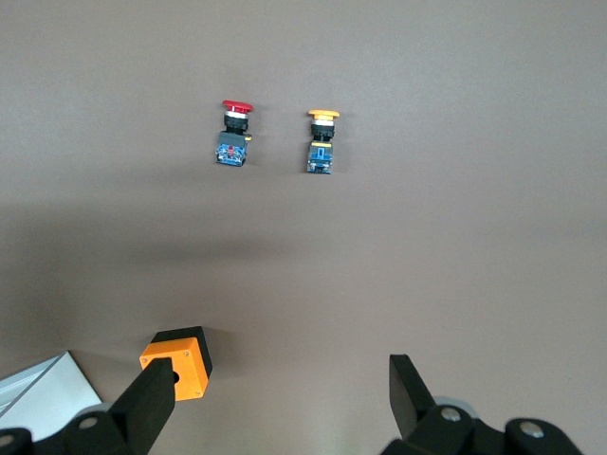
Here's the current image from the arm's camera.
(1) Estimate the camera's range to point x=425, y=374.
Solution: approx. 0.583 m
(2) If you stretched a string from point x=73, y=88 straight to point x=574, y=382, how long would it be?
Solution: approx. 0.857 m
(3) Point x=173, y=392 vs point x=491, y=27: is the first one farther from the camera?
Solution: no
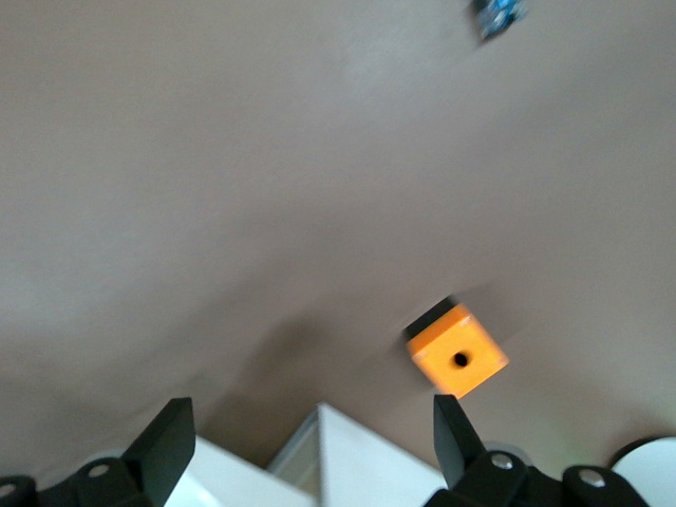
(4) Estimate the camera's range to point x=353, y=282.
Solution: approx. 0.480 m
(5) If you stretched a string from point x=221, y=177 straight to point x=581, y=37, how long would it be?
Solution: approx. 0.406 m
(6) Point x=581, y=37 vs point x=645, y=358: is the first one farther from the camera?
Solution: no
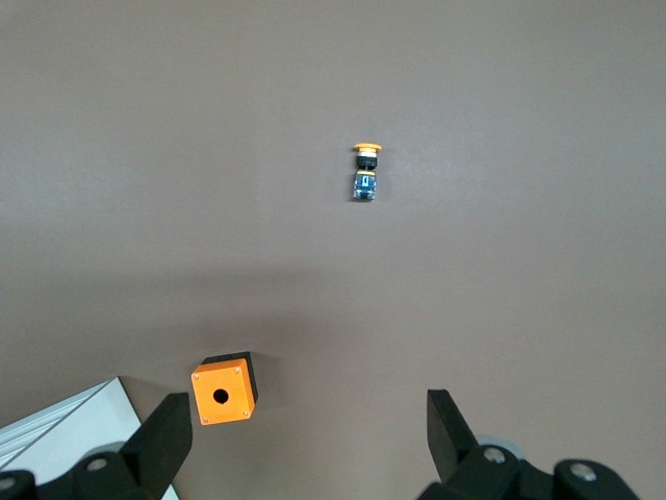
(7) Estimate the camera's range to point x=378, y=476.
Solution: approx. 0.647 m
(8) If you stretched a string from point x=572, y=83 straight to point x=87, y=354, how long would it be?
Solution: approx. 0.835 m
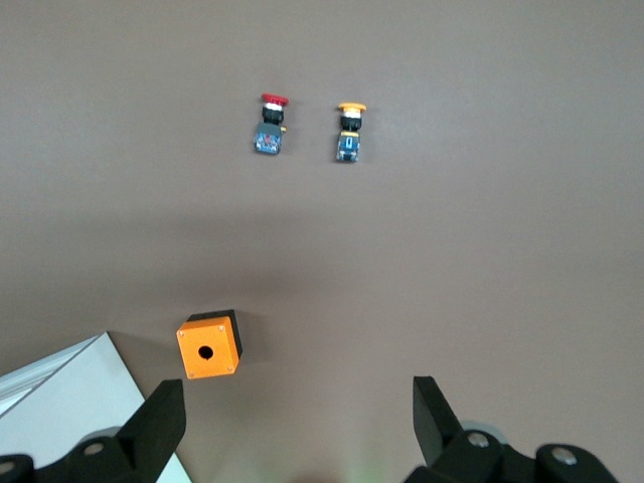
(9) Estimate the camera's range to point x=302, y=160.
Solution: approx. 0.571 m
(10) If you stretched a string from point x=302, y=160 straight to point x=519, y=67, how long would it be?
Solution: approx. 0.334 m
